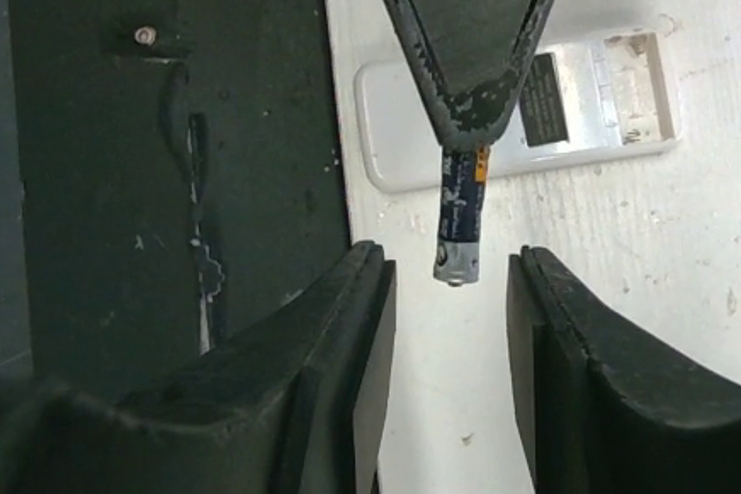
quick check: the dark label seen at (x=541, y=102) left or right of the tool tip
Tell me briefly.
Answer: Right!
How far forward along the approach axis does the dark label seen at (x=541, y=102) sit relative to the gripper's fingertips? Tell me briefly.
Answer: Roughly 132 millimetres ahead of the tips.
